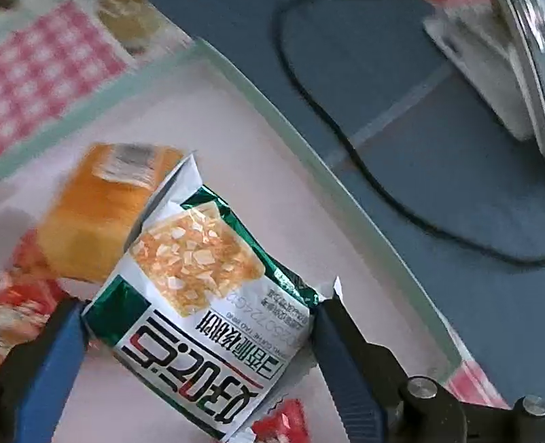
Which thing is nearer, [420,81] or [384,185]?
[384,185]

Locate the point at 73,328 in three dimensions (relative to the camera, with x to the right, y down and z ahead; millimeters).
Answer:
(-50, 28, 96)

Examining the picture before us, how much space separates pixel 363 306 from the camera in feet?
0.670

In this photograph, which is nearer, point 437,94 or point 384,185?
point 384,185

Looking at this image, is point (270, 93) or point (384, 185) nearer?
point (384, 185)

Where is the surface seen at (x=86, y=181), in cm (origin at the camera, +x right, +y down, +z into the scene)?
(-7.9, -1.7, 16.7)

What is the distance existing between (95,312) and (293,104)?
19.0cm

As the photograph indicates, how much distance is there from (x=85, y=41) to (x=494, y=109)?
1.000 ft

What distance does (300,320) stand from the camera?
0.384ft

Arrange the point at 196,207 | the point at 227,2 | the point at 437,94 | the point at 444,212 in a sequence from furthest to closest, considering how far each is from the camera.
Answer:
1. the point at 227,2
2. the point at 437,94
3. the point at 444,212
4. the point at 196,207

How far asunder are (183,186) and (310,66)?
18.2 cm

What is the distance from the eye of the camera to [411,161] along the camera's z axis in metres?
0.236

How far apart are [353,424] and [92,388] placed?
0.525 feet

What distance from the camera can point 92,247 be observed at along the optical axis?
0.522 ft

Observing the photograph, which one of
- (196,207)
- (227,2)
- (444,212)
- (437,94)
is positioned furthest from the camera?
(227,2)

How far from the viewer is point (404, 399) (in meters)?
0.076

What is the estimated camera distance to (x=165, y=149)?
0.664 feet

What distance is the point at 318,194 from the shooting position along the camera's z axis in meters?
0.223

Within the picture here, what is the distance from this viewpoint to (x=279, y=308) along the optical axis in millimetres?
116

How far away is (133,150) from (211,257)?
3.98 inches

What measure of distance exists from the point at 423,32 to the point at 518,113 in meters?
0.092

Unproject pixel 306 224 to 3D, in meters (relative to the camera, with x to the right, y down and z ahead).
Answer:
(0.018, 0.002, 0.220)

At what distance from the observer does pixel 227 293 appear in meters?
0.111
